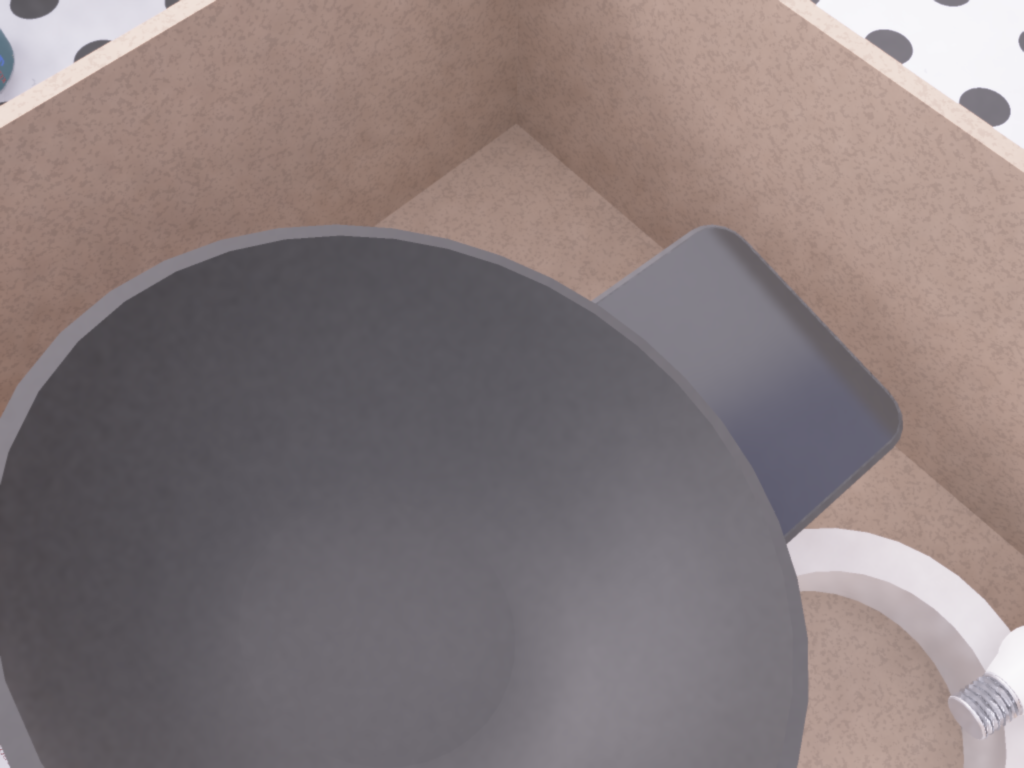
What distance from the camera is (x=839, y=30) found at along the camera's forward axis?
212mm

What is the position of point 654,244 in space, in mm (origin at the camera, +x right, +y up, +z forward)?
(50, 49, 327)

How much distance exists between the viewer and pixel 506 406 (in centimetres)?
20.2

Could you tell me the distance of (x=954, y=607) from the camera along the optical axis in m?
0.249

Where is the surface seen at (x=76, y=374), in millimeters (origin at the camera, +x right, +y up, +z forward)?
(-69, 2, 147)

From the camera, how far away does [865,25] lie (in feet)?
1.233

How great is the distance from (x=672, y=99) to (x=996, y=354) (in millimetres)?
112

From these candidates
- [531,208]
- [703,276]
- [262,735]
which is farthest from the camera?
[531,208]

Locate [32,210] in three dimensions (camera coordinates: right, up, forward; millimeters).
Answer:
(-113, 41, 220)

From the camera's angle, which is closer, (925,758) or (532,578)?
(532,578)

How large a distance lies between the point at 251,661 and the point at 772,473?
121 mm

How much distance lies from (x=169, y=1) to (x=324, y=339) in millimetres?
260

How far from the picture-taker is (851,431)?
0.222m

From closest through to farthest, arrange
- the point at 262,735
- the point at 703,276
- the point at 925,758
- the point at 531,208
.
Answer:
the point at 262,735, the point at 703,276, the point at 925,758, the point at 531,208

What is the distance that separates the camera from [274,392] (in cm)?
18.6

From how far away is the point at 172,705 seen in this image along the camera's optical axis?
0.493ft

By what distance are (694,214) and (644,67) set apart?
5.1cm

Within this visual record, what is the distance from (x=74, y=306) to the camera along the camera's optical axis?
25.2 cm

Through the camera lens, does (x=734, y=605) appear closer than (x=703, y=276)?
Yes

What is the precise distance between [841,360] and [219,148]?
0.170 meters

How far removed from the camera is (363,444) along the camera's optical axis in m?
0.197

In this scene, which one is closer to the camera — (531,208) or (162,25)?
(162,25)

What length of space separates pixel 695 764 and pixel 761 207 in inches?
6.56
